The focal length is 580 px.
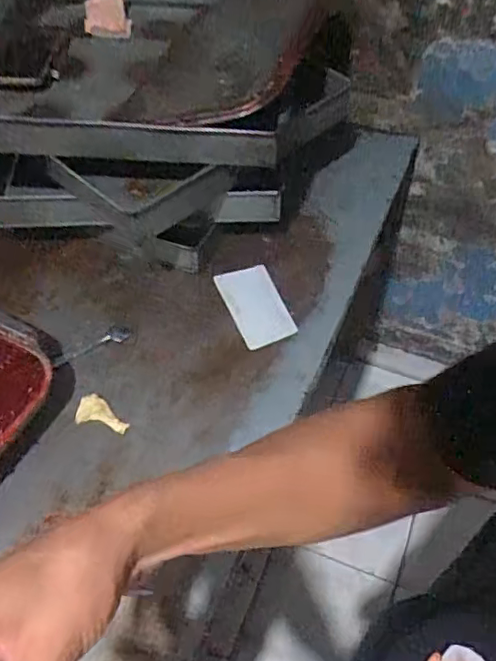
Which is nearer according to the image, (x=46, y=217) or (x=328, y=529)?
(x=328, y=529)

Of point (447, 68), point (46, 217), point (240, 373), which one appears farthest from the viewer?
point (447, 68)

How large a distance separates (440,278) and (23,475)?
3.450 ft

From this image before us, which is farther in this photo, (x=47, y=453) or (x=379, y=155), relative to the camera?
(x=379, y=155)

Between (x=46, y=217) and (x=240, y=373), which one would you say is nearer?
(x=240, y=373)

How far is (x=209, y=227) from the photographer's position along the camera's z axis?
0.913 m

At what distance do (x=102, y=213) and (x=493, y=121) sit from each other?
705mm

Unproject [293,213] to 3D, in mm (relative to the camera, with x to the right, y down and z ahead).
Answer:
(75, -191, 970)

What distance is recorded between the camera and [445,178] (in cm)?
120.3

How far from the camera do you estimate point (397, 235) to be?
1.345 meters

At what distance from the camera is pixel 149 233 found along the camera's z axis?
90.5cm

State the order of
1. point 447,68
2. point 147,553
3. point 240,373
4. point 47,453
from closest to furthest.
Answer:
point 147,553 < point 47,453 < point 240,373 < point 447,68

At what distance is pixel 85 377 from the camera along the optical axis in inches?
31.24

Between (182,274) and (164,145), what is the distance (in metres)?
0.208

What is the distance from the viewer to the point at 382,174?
115.9 centimetres

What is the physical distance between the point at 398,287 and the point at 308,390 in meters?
0.761

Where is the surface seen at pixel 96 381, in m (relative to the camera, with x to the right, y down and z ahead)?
(-0.207, 0.071, 0.791)

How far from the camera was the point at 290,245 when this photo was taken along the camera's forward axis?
990 mm

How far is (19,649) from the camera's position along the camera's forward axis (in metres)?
0.268

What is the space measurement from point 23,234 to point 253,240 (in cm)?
36.3

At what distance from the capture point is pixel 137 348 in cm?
83.8

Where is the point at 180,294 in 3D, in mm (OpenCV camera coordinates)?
(-105, -55, 912)

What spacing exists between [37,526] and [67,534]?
0.423 m
